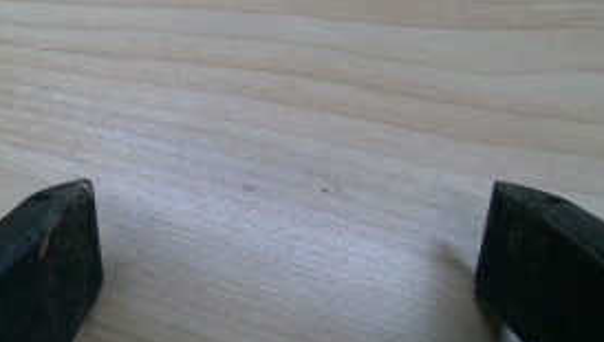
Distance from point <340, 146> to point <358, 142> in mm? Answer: 5 millimeters
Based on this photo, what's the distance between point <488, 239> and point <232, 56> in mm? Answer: 78 millimeters
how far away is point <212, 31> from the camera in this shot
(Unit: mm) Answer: 133 millimeters
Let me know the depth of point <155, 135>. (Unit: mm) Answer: 114 millimeters
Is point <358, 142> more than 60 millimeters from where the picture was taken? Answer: yes
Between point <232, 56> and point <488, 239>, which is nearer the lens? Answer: point <488, 239>
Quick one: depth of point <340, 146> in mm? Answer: 118 millimeters
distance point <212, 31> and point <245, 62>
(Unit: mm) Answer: 15 millimeters
